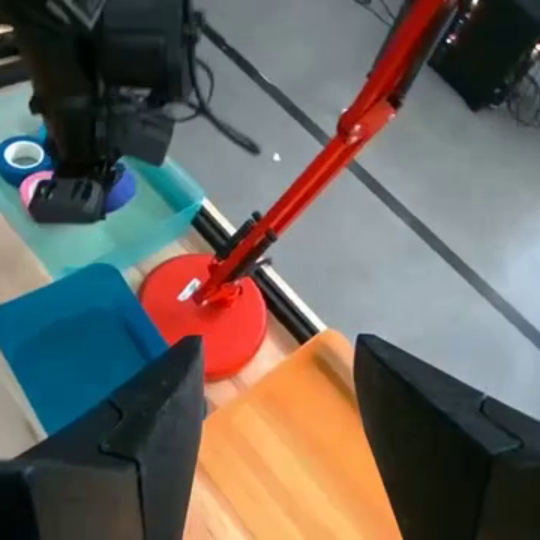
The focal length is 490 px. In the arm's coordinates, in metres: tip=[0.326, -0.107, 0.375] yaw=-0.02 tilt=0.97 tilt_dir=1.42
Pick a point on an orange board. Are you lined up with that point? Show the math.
Orange board: pixel (306, 435)
Going straight down, the gripper lands at: (167, 538)
Offset right in the image ≈ 0.135 m
Offset up in the image ≈ 0.099 m
Image right, in the arm's axes = (cos(yaw), sin(yaw)) = (cos(-0.02), sin(-0.02)) = (1.000, -0.020)
Image up, in the arm's axes = (-sin(yaw), cos(yaw)) = (0.020, 1.000)
Move = offset right × image right + offset up × image up = 0.135 × (1.000, -0.020) + 0.099 × (0.020, 1.000) = (0.137, 0.096) m
Target = tip + move = (0.326, -0.107) + (0.137, 0.096) = (0.463, -0.011) m
Length of the move = √(0.137² + 0.096²) = 0.167 m
Lined up (within 0.02 m)? 0.167 ≥ 0.02, so no
